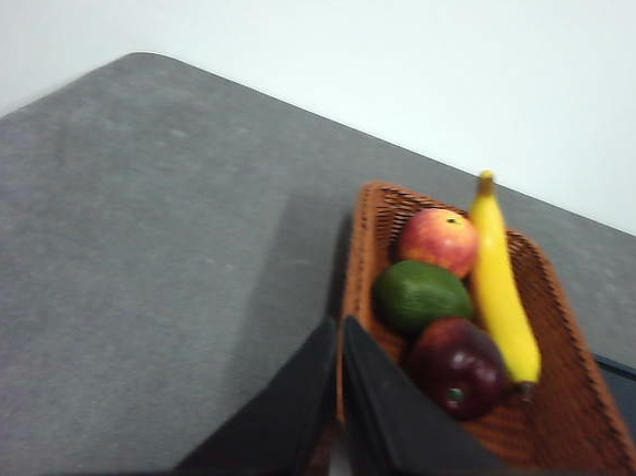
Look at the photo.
In the photo, the basket located at x=570, y=403 is found to the right of the gripper.
In the pointing direction, the distance still to close between the jaws and the basket located at x=570, y=403 is 18.2 cm.
In the tool frame, the up-or-down offset from the tool line to the basket located at x=570, y=403 is 18.1 cm down.
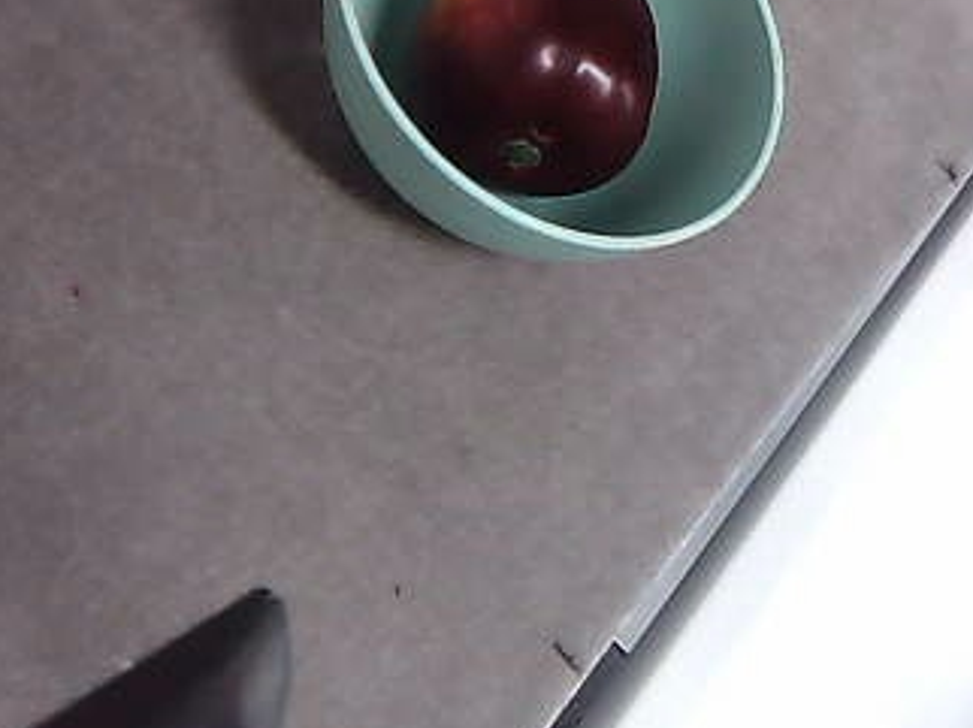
In the photo, the plum located at x=545, y=58 is found to the left of the gripper.
In the pointing direction, the distance still to close between the jaws and the plum located at x=545, y=58 is 21.5 cm.
In the tool frame, the up-or-down offset from the tool line to the plum located at x=545, y=58 is 1.0 cm up.
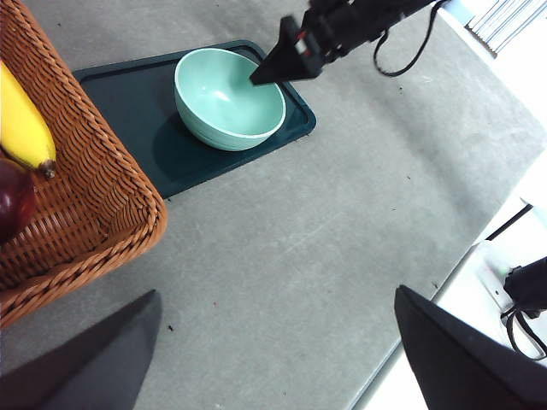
In the photo, the plum located at x=13, y=201 is found to the left of the gripper.
In the pointing direction, the distance still to close between the jaws and the banana located at x=21, y=115 is 20.1 cm.
In the tool frame, the up-or-down offset from the tool line to the banana located at x=21, y=115 is 3.1 cm up.
